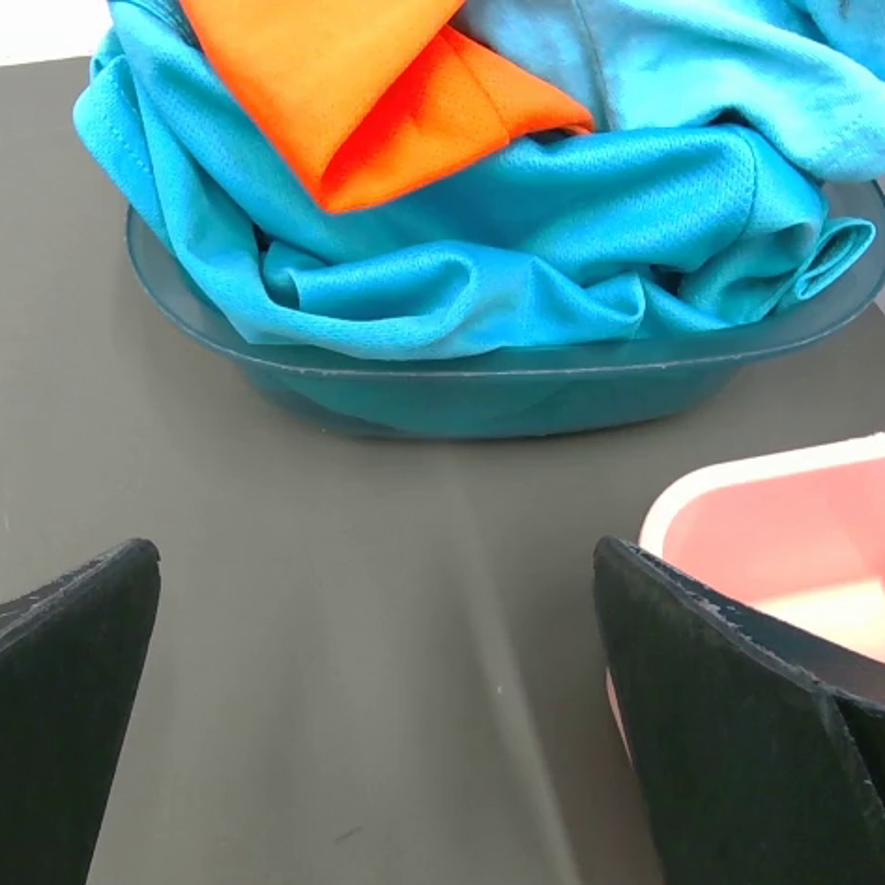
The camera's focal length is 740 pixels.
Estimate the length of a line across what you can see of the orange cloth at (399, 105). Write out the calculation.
Actual size ≈ 8.6 cm
Opposite edges: (242, 105), (580, 105)
Size in pixels = 580 − 242 = 338 px
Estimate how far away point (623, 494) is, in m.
0.27
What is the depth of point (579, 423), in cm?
26.5
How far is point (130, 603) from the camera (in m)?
0.13
